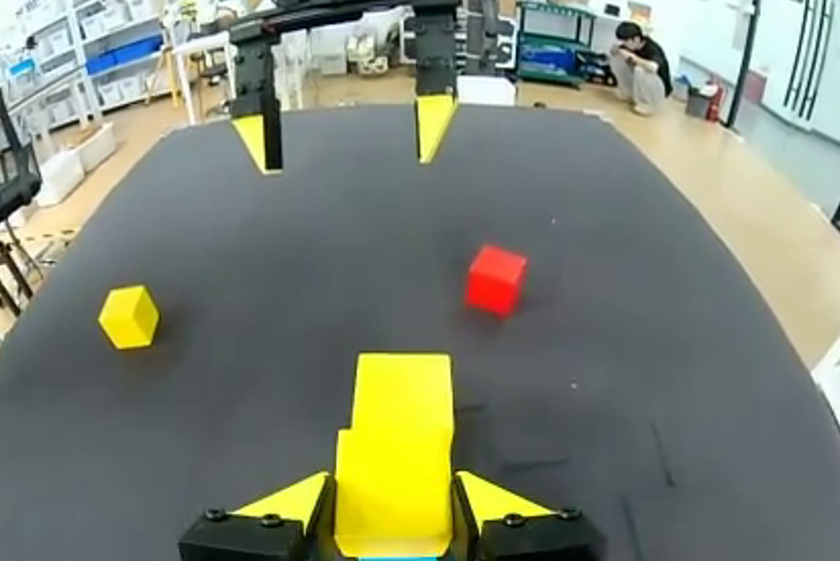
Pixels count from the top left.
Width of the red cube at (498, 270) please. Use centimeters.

3.2

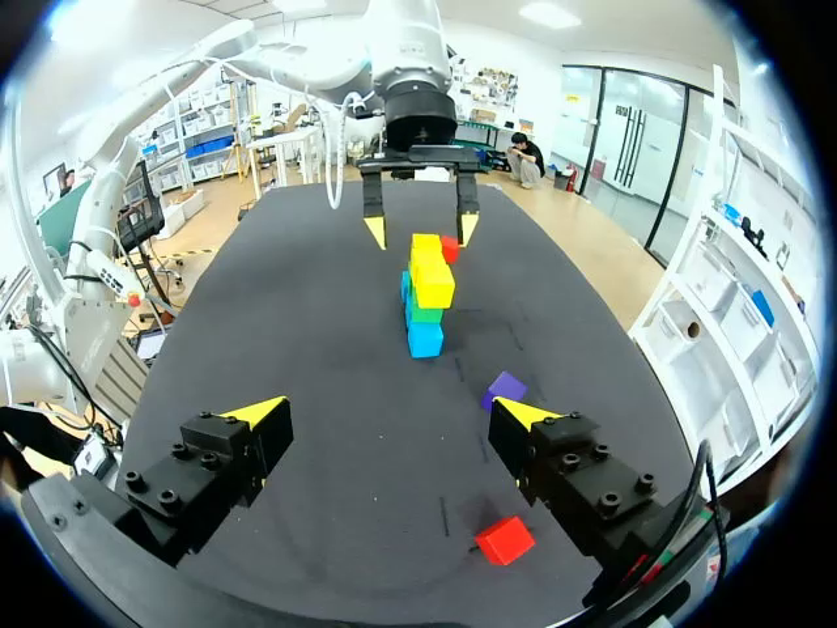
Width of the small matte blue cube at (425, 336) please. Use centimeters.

3.5

